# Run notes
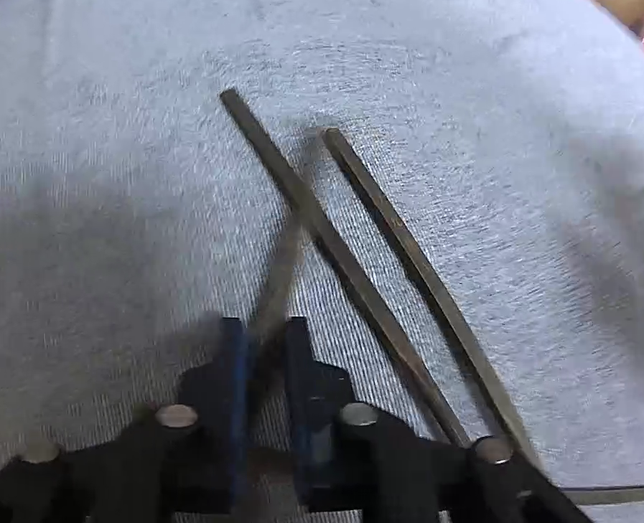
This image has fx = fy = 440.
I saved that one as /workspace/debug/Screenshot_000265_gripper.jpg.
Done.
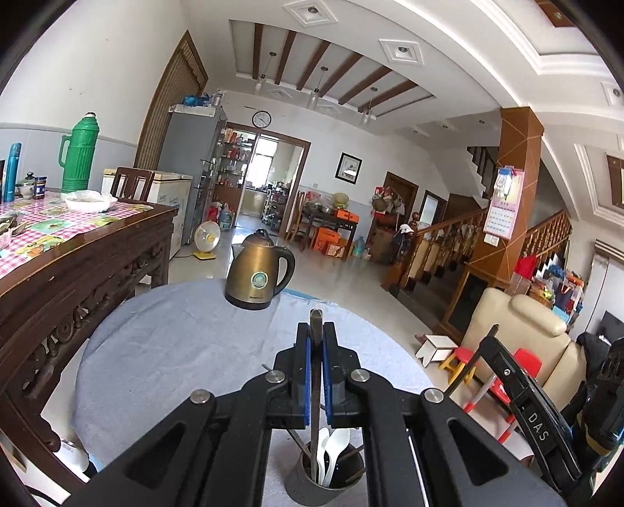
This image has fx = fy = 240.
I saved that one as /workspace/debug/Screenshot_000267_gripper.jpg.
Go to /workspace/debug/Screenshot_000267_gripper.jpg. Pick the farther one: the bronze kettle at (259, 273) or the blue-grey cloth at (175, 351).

The bronze kettle.

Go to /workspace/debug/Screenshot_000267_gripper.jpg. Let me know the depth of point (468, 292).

Somewhere near 203.2 cm.

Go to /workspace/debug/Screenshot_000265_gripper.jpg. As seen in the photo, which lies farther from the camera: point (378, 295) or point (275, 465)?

Point (378, 295).

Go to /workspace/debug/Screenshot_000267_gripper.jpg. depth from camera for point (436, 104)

The depth is 227.9 cm.

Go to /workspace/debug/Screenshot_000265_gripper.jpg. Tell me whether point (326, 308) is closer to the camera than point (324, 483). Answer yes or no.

No.

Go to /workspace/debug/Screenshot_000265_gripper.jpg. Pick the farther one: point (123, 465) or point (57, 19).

Point (57, 19) is further.

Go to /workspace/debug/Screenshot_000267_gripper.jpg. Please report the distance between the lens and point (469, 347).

Maybe 163.3 cm.

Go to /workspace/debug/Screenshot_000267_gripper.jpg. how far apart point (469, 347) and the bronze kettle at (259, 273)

189.6 cm

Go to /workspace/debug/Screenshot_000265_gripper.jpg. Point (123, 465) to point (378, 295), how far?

Looks like 10.3 cm.

